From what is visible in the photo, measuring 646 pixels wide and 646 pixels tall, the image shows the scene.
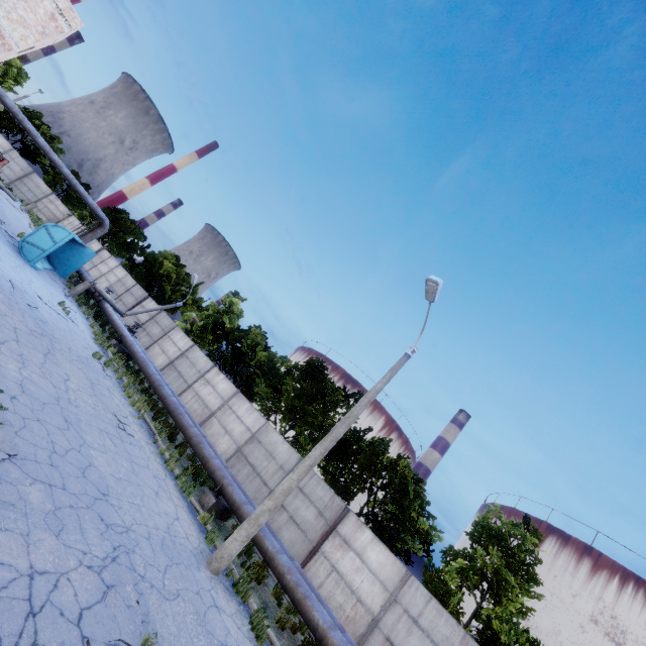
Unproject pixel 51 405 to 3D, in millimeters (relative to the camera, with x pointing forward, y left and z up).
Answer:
(8047, 6752, -2049)

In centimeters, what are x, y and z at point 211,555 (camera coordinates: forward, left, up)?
(874, 302, -630)

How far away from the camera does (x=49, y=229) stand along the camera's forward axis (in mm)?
18344

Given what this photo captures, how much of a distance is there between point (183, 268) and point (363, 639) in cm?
3612

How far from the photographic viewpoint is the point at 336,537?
12547 mm

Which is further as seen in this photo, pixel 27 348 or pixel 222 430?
pixel 222 430

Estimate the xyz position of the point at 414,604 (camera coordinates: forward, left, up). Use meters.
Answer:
(10.77, -3.04, -9.37)

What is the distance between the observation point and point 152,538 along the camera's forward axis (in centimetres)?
730

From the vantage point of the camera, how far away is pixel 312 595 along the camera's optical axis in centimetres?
931

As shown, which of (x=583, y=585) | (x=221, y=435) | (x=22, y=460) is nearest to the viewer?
(x=22, y=460)

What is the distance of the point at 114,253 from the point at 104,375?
1447 inches

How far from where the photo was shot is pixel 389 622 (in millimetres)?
10625

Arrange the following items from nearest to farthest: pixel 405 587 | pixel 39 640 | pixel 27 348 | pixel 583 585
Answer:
pixel 39 640, pixel 27 348, pixel 405 587, pixel 583 585

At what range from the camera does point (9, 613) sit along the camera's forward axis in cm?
362

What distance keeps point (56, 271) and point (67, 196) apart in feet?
114

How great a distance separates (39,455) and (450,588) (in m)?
13.1

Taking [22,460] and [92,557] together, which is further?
[22,460]

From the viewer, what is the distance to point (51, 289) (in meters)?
18.2

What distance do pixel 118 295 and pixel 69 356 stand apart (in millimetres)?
19060

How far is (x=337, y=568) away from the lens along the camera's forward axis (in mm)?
11891

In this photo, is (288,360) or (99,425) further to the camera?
(288,360)

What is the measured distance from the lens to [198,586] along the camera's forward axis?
7359 mm

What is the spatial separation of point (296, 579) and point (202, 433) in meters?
7.53
